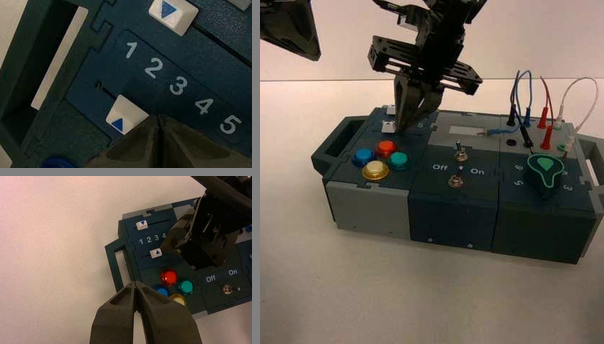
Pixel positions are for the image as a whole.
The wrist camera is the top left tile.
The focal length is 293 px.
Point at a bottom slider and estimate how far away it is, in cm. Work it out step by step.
Position in the image: (126, 116)
Endpoints: (116, 129), (134, 104)
Size in the image = sqrt((134 - 116)^2 + (129 - 104)^2) = 31 px
Actual size: about 1.6 cm
Distance from the camera = focal length * actual size / size in the image = 293 * 1.6 / 31 = 15.1 cm
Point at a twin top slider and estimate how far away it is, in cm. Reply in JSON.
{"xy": [172, 12], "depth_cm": 12.1}
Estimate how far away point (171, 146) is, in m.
0.110
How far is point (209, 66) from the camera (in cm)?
13.5
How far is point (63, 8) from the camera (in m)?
0.172
